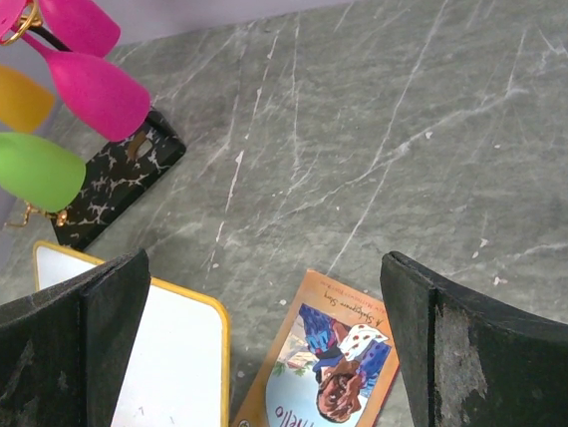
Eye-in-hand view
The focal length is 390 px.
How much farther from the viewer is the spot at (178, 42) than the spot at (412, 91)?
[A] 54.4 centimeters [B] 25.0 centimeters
[B] 25.0 centimeters
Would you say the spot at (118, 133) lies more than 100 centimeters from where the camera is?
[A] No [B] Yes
[A] No
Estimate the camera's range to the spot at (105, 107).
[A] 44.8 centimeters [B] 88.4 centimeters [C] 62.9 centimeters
[A] 44.8 centimeters
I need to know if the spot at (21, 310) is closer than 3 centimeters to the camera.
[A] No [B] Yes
[A] No
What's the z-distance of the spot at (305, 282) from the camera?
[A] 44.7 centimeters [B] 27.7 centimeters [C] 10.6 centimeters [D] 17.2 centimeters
[A] 44.7 centimeters
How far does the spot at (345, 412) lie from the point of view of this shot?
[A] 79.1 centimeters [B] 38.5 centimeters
[B] 38.5 centimeters
